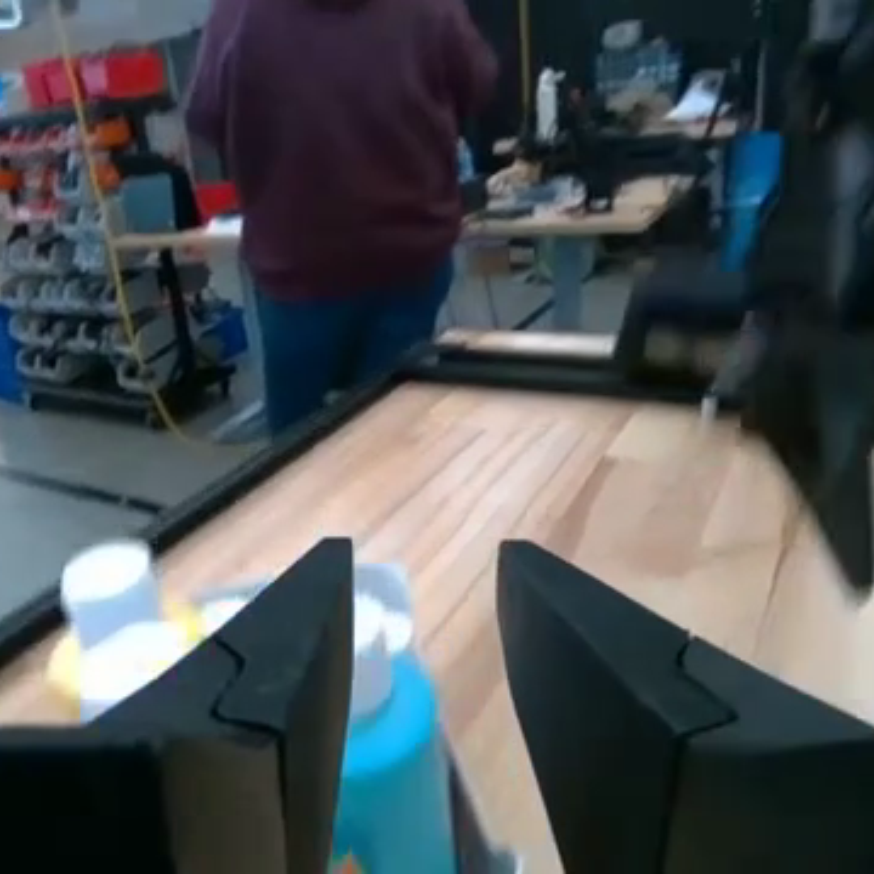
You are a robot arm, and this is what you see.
**Question:** The gripper needs to line up with the blue bottle near column 392, row 838; what side-to-side move does that take in centimetres?
**Answer:** 0.2cm to the left

**Question:** What is the distance between the camera and the blue bottle near column 392, row 838 in centimetres?
**Answer:** 20.0cm

